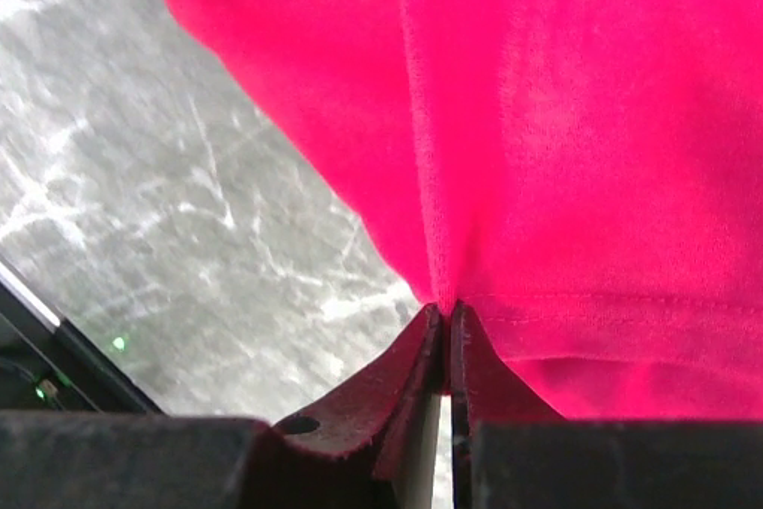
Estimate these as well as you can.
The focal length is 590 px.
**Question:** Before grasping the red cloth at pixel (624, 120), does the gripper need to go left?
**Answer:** no

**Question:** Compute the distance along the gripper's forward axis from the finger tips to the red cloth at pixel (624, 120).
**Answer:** 1.2in

